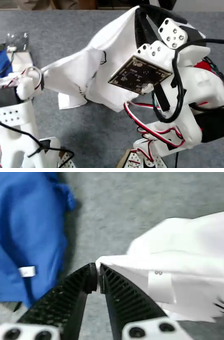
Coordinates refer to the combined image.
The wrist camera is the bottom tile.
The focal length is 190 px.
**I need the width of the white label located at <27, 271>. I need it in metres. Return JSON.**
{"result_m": 0.014}

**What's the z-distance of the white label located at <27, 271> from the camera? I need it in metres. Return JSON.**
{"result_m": 0.243}

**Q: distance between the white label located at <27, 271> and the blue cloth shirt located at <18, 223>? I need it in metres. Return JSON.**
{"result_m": 0.063}

